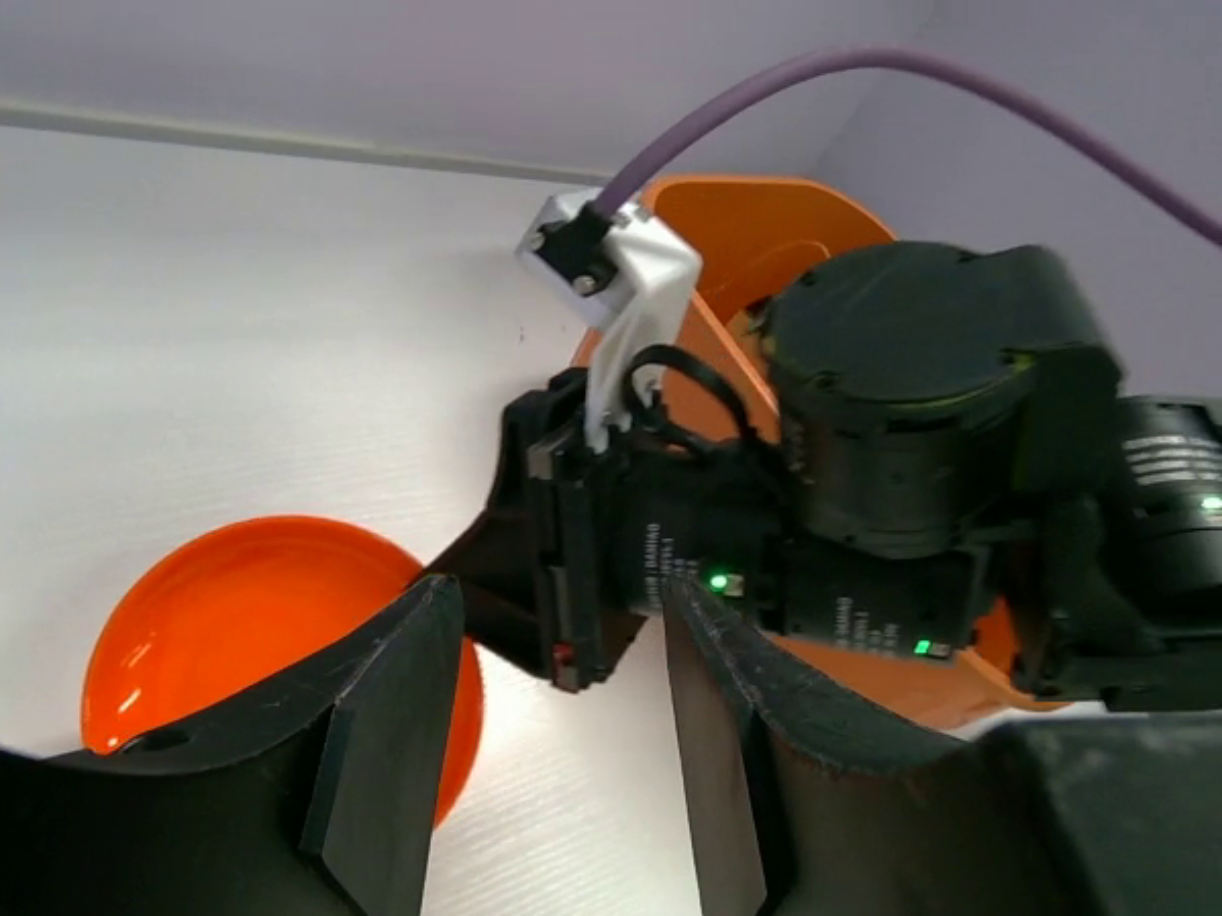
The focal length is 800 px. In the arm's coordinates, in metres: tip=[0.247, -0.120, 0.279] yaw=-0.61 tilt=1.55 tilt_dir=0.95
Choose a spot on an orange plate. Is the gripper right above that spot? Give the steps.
Orange plate: at (251, 596)
Spot straight below the gripper: (306, 884)
Gap right in the image ≈ -0.053 m
Gap up in the image ≈ 0.111 m
Image right, in the arm's axes = (cos(yaw), sin(yaw)) = (cos(-0.61), sin(-0.61)) = (0.820, -0.573)
Image up, in the arm's axes = (-sin(yaw), cos(yaw)) = (0.573, 0.820)
Move = gap right × image right + gap up × image up = -0.053 × (0.820, -0.573) + 0.111 × (0.573, 0.820) = (0.020, 0.121) m
Target = tip + move = (0.247, -0.120) + (0.020, 0.121) = (0.267, 0.001) m
Distance to move = √(0.020² + 0.121²) = 0.123 m
Lined up (within 0.02 m)? 0.123 ≥ 0.02, so no
